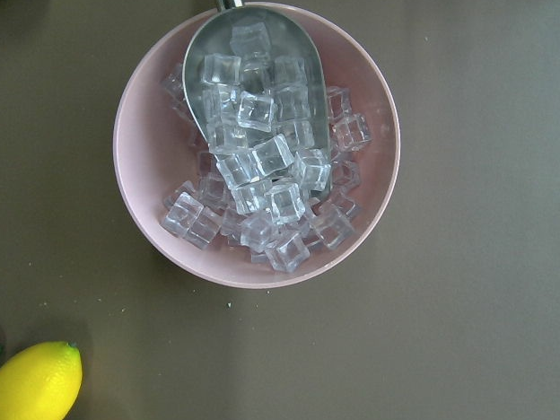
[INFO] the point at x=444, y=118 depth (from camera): 38 centimetres
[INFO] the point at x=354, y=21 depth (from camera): 39 centimetres
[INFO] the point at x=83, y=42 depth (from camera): 39 centimetres
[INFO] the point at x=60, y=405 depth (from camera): 34 centimetres
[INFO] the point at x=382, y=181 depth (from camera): 30 centimetres
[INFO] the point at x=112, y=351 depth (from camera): 38 centimetres
